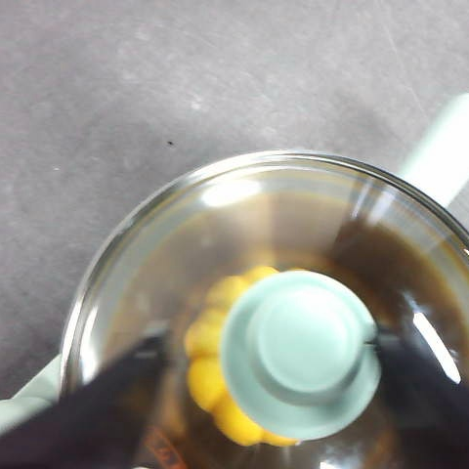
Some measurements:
In the eye-in-hand camera, how far vertically is the pumpkin at pixel (206,376) from the gripper's approach line?
down by 3.1 cm
how far sideways is the pumpkin at pixel (206,376) from the tool tip
left by 2.4 cm
Distance between end-effector fingertips and the knob at pixel (302,352)?
1.1 cm
How far must I push the gripper forward so the fingertips line up with the pumpkin at pixel (206,376)?
2.4 cm
